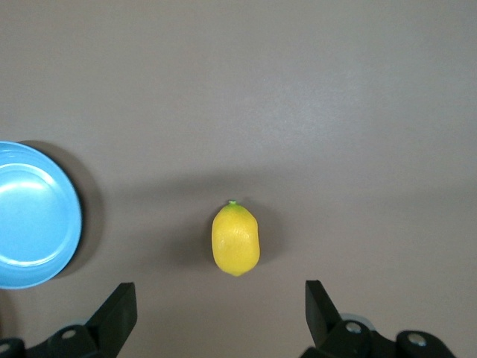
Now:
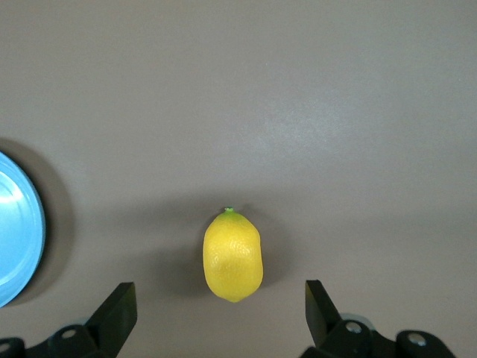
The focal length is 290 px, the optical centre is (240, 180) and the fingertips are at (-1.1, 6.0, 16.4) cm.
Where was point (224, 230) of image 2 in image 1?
[229, 219]
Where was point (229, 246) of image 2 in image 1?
[233, 232]
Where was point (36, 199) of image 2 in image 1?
[74, 188]
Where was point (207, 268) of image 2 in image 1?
[215, 249]
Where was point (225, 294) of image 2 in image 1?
[229, 269]
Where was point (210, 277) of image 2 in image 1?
[217, 256]
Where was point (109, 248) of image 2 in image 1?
[134, 228]
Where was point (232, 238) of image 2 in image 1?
[235, 225]
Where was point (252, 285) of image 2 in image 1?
[251, 262]
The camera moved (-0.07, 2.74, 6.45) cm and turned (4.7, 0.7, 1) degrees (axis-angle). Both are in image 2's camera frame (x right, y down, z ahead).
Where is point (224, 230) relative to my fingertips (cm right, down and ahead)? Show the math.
In image 1: (229, 219)
Lens distortion: small
Without the rotation = (229, 219) rotated by (-4.7, -0.7, -1) degrees = (226, 244)
Parallax in y = 244 - 230 = 14 px
Pixels from centre = 244 - 180 = 64 px
Depth = (focal length * move down - pixels from centre * move ahead) / parallax = (290 * 2.74 - 64 * 6.45) / 14 = (794.6 - 412.8) / 14 = 381.8 / 14 = 27.3 cm
Right of the camera = (x - centre x) * depth / focal length = (224 - 240) * 27.3 / 290 = -1.5 cm
Down from the camera = (y - centre y) * depth / focal length = (230 - 180) * 27.3 / 290 = 4.7 cm
Offset = (right, down, depth) - fingertips = (-1.5, 4.7, 27.3) - (-1.1, 6.0, 16.4) = (-0.4, -1.3, 10.9) cm
Would the fingertips close on that exact spot? no
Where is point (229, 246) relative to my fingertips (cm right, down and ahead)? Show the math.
In image 1: (233, 232)
Lens distortion: small
Without the rotation = (233, 232) rotated by (-4.7, -0.7, -1) degrees = (230, 257)
Parallax in y = 257 - 246 = 11 px
Pixels from centre = 257 - 180 = 77 px
Depth = (focal length * move down - pixels from centre * move ahead) / parallax = (290 * 2.74 - 77 * 6.45) / 11 = (794.6 - 496.65) / 11 = 297.95 / 11 = 27.1 cm
Right of the camera = (x - centre x) * depth / focal length = (229 - 240) * 27.1 / 290 = -1.0 cm
Down from the camera = (y - centre y) * depth / focal length = (246 - 180) * 27.1 / 290 = 6.2 cm
Offset = (right, down, depth) - fingertips = (-1.0, 6.2, 27.1) - (-1.1, 6.0, 16.4) = (0.1, 0.2, 10.7) cm
Would the fingertips close on that exact spot? no
